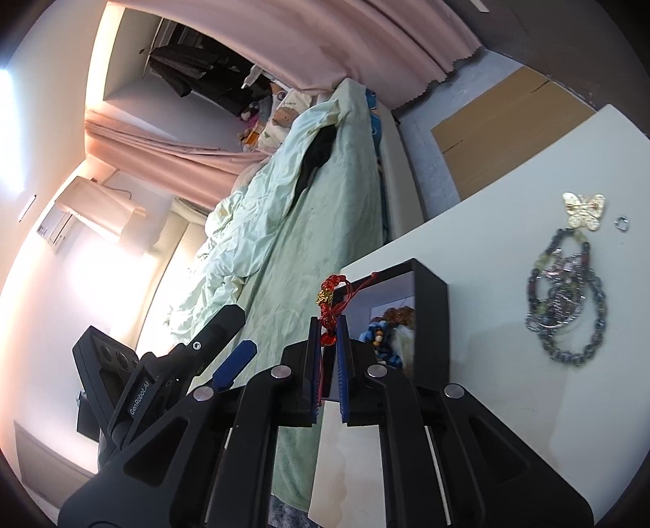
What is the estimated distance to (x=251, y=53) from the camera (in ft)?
3.288

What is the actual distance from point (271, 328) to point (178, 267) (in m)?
2.011

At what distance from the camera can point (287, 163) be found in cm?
76.5

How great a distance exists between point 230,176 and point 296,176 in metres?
1.518

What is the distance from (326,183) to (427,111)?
3.481 feet

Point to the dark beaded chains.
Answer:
(565, 309)

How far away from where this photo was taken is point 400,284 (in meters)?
0.226

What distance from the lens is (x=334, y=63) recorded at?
3.734ft

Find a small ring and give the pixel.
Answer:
(620, 222)

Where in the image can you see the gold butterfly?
[583,209]

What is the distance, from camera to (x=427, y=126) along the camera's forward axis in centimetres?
112.7

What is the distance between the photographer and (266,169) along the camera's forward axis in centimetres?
122.2

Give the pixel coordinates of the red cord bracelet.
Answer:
(331,303)

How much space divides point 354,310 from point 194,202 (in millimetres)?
2489

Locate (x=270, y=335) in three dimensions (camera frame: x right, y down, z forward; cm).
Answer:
(-11.2, 15.2, 48.7)

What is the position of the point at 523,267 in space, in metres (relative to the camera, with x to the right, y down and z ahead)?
(0.161, 0.005, 0.157)

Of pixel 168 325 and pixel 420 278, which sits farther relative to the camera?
pixel 168 325

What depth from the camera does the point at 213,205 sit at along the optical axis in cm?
223.8

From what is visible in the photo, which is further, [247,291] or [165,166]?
[165,166]

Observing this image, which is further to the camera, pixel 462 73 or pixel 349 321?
pixel 462 73

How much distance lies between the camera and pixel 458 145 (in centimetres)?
88.4
